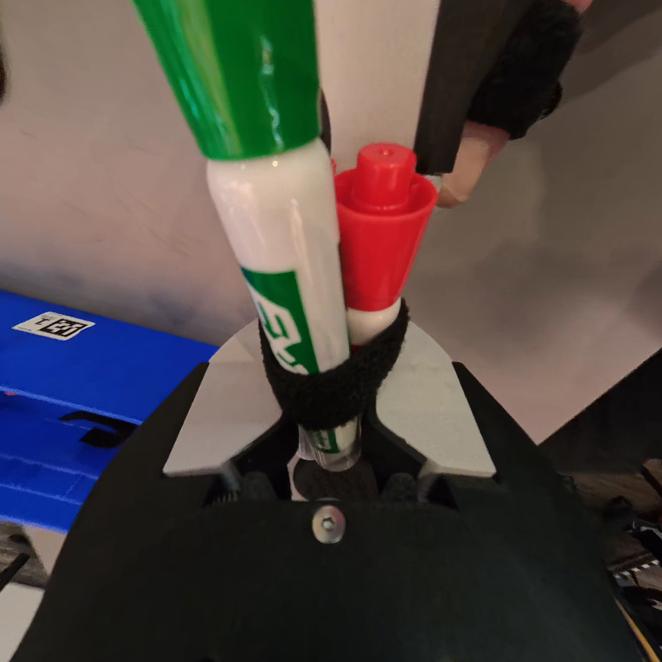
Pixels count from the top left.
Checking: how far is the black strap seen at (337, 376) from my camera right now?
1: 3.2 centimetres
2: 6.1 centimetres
2
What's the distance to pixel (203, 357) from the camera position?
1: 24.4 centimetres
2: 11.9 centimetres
1
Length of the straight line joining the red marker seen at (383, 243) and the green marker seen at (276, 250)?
1.8 centimetres
